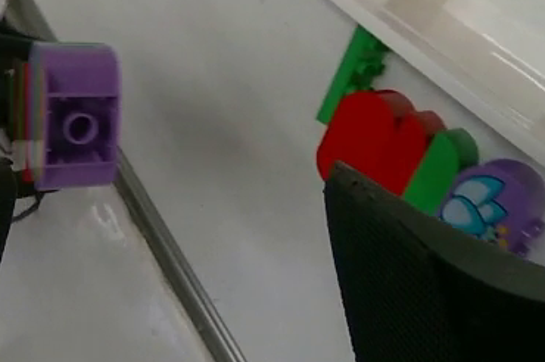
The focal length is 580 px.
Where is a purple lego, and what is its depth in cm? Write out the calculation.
Position in the image: (495, 200)
Edge pixels: (456, 181), (544, 218)
Span in pixels = √((544 - 456)² + (218 - 181)²) = 95 px
Real span ≈ 4.5 cm
Distance from the camera = focal length · real span / span in pixels = 580 · 4.5 / 95 = 27.5 cm
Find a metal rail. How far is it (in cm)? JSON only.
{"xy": [224, 349], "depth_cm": 45.7}
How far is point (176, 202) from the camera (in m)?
0.488
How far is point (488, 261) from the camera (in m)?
0.084
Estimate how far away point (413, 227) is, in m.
0.099
